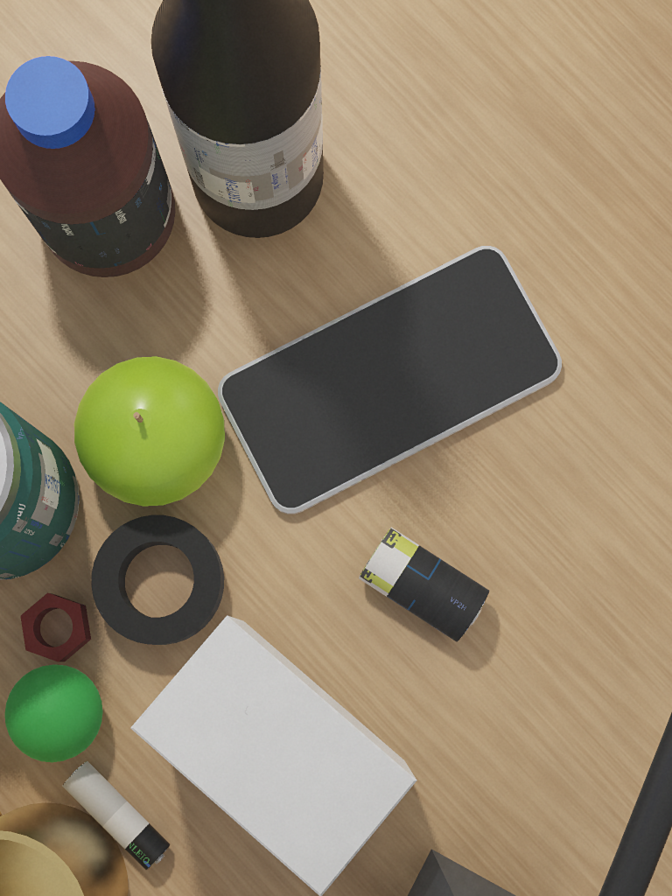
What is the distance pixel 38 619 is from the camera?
583mm

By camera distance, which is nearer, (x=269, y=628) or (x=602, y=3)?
(x=269, y=628)

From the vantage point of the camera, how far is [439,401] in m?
0.597

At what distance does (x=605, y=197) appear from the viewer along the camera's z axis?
62.0 centimetres

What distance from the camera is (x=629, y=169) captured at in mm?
622

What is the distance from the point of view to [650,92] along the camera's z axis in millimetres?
627

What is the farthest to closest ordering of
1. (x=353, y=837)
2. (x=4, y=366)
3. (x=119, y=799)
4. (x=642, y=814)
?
(x=4, y=366), (x=119, y=799), (x=353, y=837), (x=642, y=814)

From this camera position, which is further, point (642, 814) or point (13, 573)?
point (13, 573)

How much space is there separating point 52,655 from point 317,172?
0.768 feet

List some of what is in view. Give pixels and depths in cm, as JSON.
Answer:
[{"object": "nut", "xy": [35, 620], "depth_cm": 58.0}]

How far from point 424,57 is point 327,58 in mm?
45

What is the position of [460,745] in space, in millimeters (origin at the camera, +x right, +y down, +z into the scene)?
(53, 127, 584)

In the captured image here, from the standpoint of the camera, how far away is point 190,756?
1.616 feet

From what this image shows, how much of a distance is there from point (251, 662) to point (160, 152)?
0.827 feet

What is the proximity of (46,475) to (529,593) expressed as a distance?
0.700 ft

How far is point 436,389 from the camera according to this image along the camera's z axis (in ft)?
1.962

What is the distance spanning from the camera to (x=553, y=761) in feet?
1.912

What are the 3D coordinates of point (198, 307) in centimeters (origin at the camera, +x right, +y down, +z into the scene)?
(-6.2, -6.3, 61.2)
